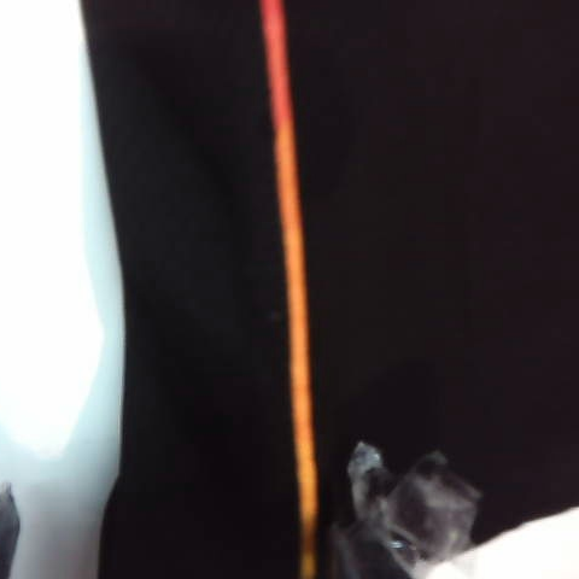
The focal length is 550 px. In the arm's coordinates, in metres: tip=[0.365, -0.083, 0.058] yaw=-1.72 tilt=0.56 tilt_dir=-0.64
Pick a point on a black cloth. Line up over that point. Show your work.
Black cloth: at (448, 120)
Where the gripper would land: (144, 454)
Offset right in the image ≈ 0.075 m
Offset up in the image ≈ 0.083 m
Image right, in the arm's axes = (cos(yaw), sin(yaw)) = (cos(-1.72), sin(-1.72)) = (-0.149, -0.989)
Image up, in the arm's axes = (-sin(yaw), cos(yaw)) = (0.989, -0.149)
Move = offset right × image right + offset up × image up = 0.075 × (-0.149, -0.989) + 0.083 × (0.989, -0.149) = (0.071, -0.087) m
New position = tip + move = (0.365, -0.083) + (0.071, -0.087) = (0.436, -0.170) m
Distance to move = √(0.071² + (-0.087)²) = 0.112 m
Already lined up (within 0.02 m)? 0.112 ≥ 0.02, so no
